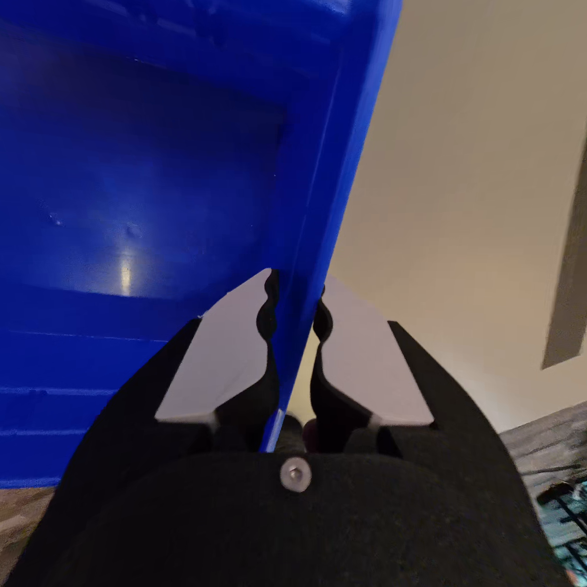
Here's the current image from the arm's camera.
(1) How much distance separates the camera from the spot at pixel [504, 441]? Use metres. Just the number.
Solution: 1.948
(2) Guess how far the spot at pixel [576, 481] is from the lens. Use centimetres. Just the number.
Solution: 255.7
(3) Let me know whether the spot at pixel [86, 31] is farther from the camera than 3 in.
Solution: Yes
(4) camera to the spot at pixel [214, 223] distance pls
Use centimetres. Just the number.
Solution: 17.1
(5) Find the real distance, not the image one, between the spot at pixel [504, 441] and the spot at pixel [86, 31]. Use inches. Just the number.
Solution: 109.3
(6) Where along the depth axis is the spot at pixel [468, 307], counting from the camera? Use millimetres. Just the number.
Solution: 253
